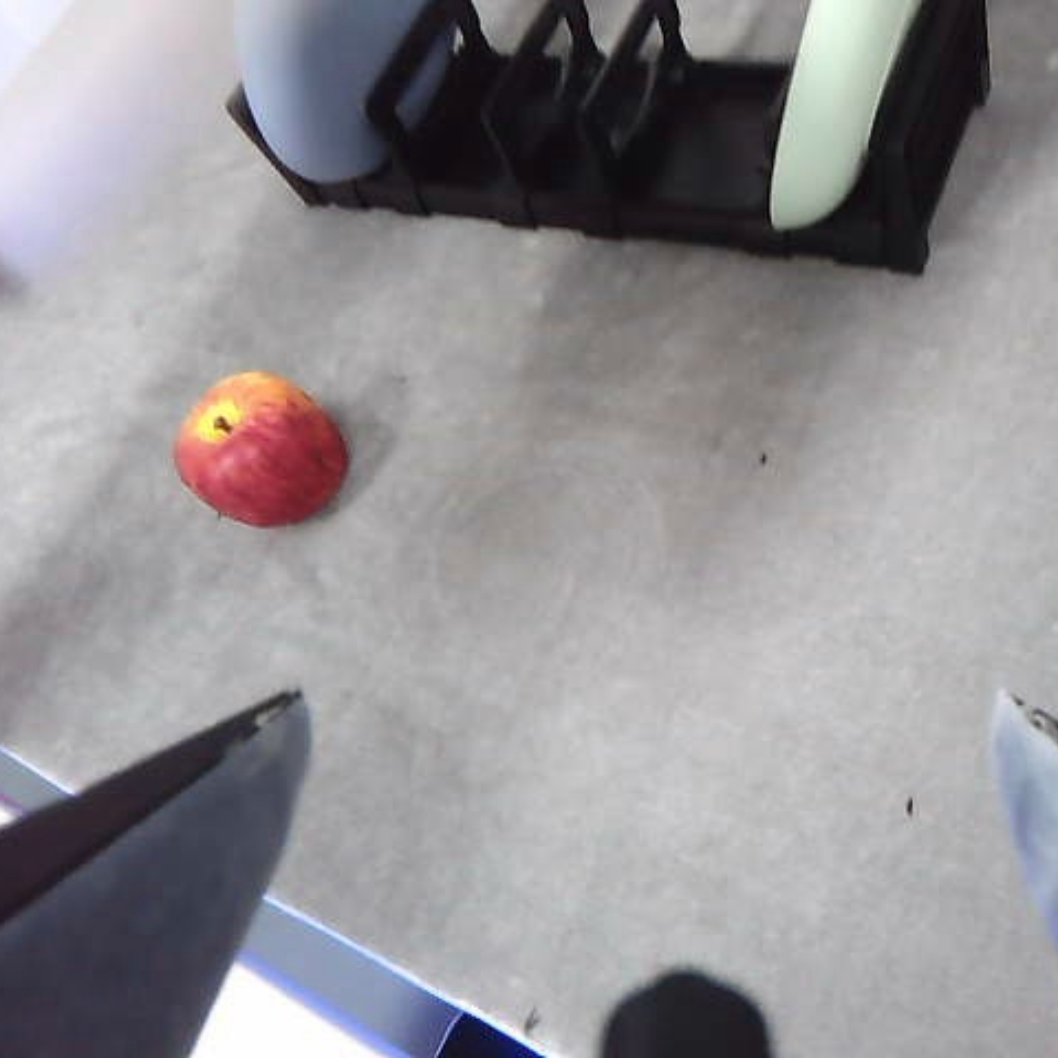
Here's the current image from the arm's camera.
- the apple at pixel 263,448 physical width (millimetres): 78
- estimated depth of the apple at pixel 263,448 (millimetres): 468
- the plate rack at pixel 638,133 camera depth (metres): 0.534
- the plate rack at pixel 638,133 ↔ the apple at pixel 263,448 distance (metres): 0.254
